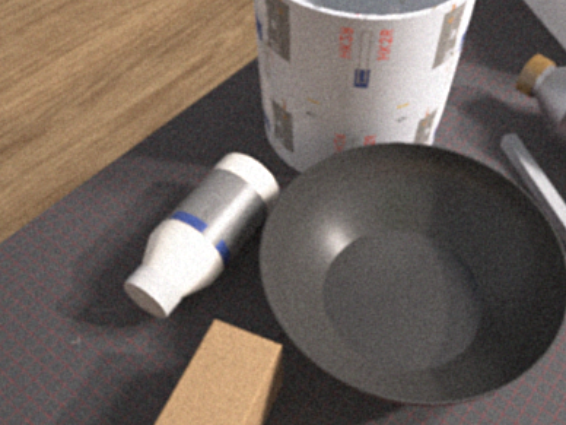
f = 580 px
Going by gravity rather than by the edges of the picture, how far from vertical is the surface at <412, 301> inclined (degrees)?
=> 90
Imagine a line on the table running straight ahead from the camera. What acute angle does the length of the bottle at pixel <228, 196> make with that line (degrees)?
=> 34
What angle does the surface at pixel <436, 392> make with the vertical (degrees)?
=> 42
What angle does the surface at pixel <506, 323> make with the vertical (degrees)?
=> 47
